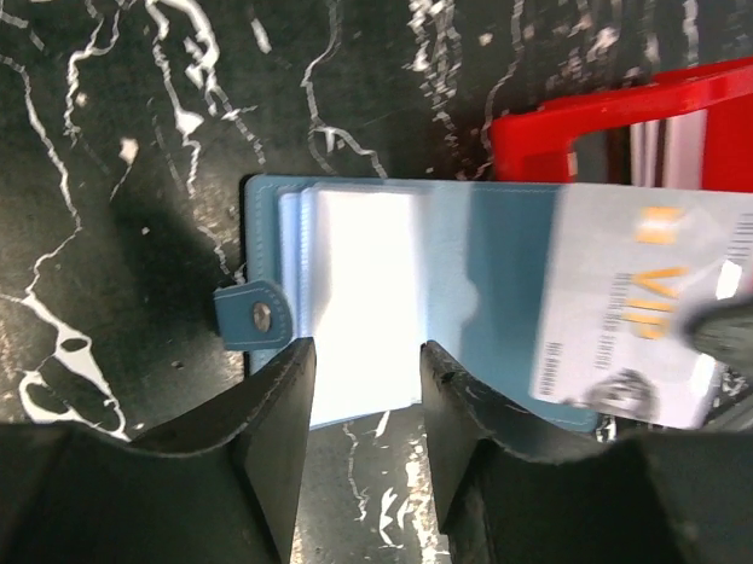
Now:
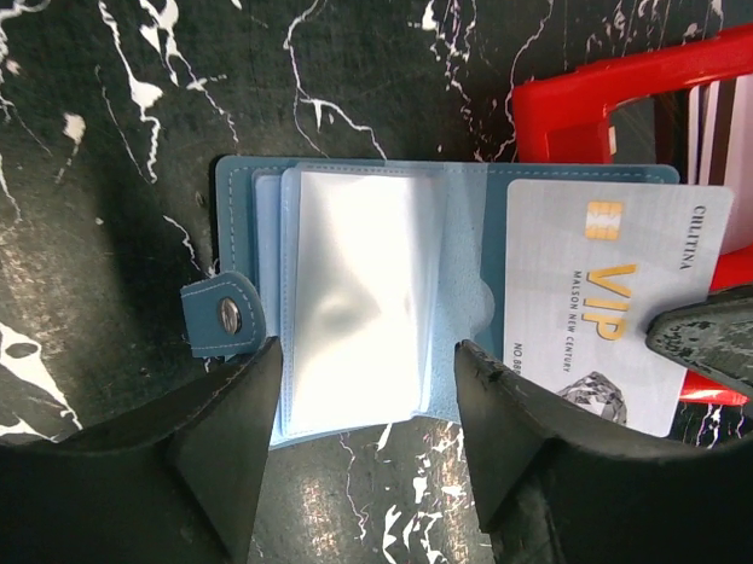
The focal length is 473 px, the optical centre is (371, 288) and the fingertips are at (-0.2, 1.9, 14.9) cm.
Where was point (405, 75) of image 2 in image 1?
[401, 108]
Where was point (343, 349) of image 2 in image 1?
[352, 342]
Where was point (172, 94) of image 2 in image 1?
[209, 123]
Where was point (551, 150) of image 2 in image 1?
[524, 172]
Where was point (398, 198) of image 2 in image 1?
[398, 212]
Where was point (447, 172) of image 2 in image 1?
[437, 189]
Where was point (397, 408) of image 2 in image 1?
[398, 398]
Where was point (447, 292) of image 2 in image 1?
[437, 293]
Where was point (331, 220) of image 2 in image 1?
[344, 229]
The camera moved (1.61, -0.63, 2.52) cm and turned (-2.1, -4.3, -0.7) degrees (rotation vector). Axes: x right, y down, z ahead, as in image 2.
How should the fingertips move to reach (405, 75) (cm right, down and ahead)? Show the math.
Match in image 1: (401, 108)
Lens distortion: small
With the camera's turn undone = (401, 108) rotated by (2.1, 4.3, 0.7) degrees = (440, 87)
Disparity in x = 440 - 405 = 35 px
Pixels from centre = 440 - 371 = 69 px
Depth = (focal length * move right - pixels from centre * move ahead) / disparity = (473 * 1.61 - 69 * 2.52) / 35 = (761.53 - 173.88) / 35 = 587.65 / 35 = 16.8 cm
Right of the camera = (x - centre x) * depth / focal length = (405 - 371) * 16.8 / 473 = 1.2 cm
Down from the camera = (y - centre y) * depth / focal length = (75 - 288) * 16.8 / 473 = -7.6 cm
Offset = (right, down, depth) - fingertips = (1.2, -7.6, 16.8) - (-0.2, 1.9, 14.9) = (1.4, -9.5, 1.9) cm
Between the fingers? no
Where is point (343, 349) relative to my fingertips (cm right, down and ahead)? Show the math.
Match in image 1: (352, 342)
Lens distortion: small
With the camera's turn undone = (352, 342) rotated by (2.1, 4.3, 0.7) degrees = (387, 324)
Disparity in x = 387 - 343 = 44 px
Pixels from centre = 387 - 371 = 16 px
Depth = (focal length * move right - pixels from centre * move ahead) / disparity = (473 * 1.61 - 16 * 2.52) / 44 = (761.53 - 40.32) / 44 = 721.21 / 44 = 16.4 cm
Right of the camera = (x - centre x) * depth / focal length = (343 - 371) * 16.4 / 473 = -1.0 cm
Down from the camera = (y - centre y) * depth / focal length = (349 - 288) * 16.4 / 473 = 2.1 cm
Offset = (right, down, depth) - fingertips = (-1.0, 2.1, 16.4) - (-0.2, 1.9, 14.9) = (-0.8, 0.2, 1.5) cm
Between the fingers? maybe
